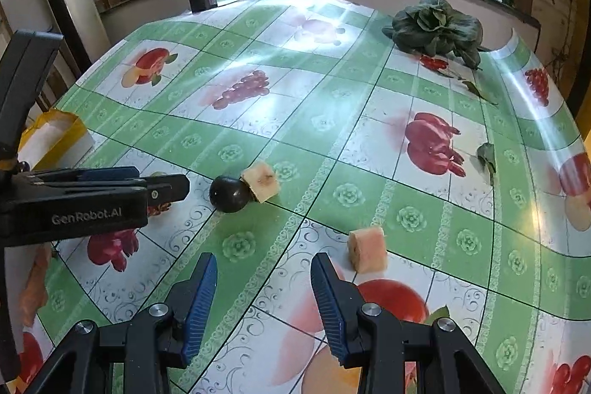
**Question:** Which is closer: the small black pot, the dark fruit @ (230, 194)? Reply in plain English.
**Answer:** Looks like the dark fruit.

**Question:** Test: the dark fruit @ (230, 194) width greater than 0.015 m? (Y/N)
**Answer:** Y.

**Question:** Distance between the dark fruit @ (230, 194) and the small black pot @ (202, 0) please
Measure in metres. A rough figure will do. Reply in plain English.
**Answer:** It comes to 0.49 m.

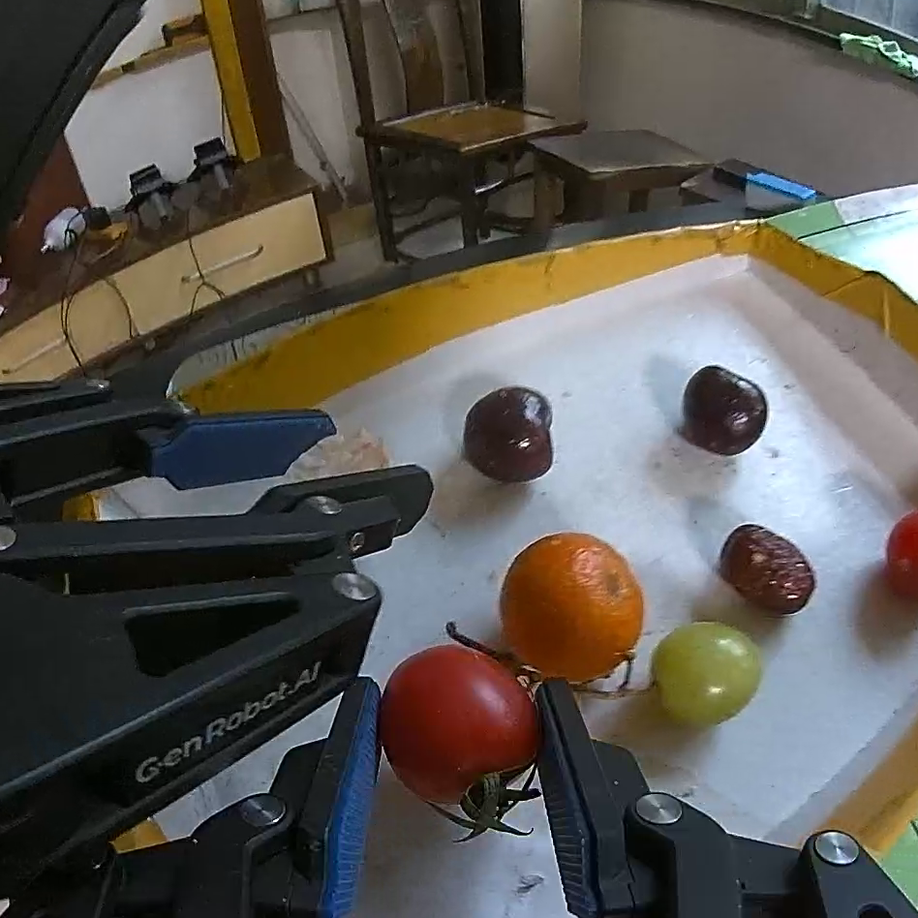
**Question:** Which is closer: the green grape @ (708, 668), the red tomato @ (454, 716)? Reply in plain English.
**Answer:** Looks like the red tomato.

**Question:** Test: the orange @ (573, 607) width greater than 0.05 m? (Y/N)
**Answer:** N.

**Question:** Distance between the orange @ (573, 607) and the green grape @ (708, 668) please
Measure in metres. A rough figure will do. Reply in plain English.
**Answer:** It comes to 0.04 m.

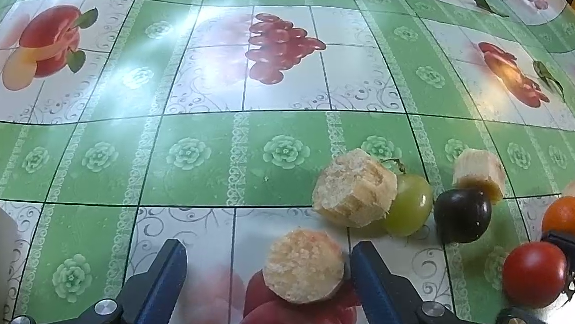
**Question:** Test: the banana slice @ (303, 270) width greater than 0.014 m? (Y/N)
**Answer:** Y.

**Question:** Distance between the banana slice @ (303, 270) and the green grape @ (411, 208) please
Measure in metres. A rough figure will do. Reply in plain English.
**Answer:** It comes to 0.05 m.

